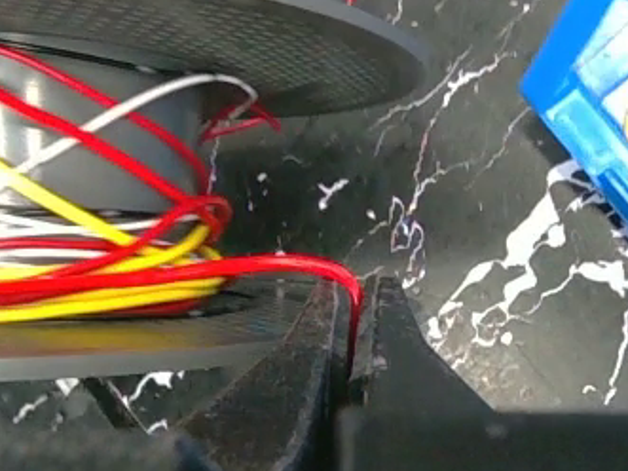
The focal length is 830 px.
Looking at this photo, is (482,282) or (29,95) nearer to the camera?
(29,95)

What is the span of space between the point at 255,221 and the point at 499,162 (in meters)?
0.105

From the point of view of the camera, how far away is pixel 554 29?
0.224 metres

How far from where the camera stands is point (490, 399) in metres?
0.314

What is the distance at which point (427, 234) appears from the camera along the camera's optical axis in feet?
1.059

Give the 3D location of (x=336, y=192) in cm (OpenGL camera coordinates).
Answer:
(1.0, 1.8, -33.7)

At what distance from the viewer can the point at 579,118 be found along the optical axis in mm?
248

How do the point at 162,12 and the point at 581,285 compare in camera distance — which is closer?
the point at 162,12

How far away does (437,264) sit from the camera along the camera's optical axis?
0.321 metres

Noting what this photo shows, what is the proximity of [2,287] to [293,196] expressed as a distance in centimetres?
18.2

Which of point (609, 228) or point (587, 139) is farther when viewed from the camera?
point (609, 228)

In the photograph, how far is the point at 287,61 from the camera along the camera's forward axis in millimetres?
185

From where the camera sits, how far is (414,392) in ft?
0.299

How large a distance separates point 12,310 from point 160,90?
0.057 metres

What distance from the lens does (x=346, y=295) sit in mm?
135

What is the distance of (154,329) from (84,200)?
0.111 feet

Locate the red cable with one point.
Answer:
(73, 283)

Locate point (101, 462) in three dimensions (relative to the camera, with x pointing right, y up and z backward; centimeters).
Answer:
(-0.9, -0.9, -3.5)
